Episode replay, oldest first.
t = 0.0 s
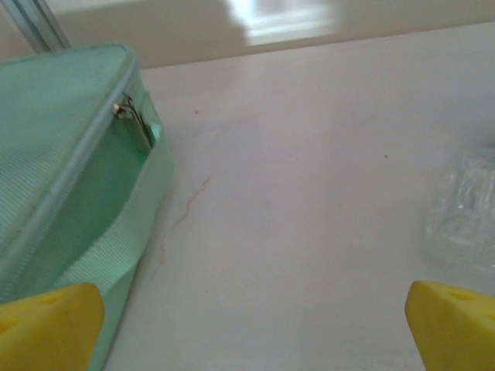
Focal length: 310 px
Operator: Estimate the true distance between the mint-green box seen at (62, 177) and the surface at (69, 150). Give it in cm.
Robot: 2.0
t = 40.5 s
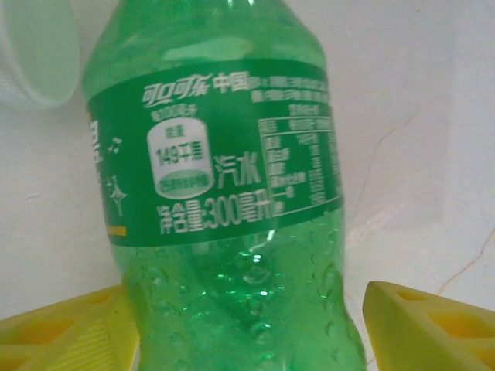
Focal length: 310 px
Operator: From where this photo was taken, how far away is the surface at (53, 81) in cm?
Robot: 7.6
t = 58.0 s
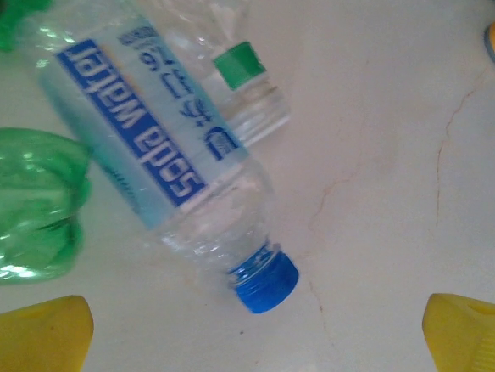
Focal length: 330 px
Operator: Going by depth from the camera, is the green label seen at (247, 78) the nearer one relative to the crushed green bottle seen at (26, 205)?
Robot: Nope.
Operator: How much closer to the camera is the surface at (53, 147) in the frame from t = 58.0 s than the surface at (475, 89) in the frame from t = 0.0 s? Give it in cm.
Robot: 14.1
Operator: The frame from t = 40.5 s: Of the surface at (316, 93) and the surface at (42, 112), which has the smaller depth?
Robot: surface at (316, 93)
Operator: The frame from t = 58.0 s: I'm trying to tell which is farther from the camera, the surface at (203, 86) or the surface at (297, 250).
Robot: surface at (297, 250)
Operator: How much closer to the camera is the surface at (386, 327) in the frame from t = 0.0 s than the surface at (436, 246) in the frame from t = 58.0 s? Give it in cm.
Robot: 9.8
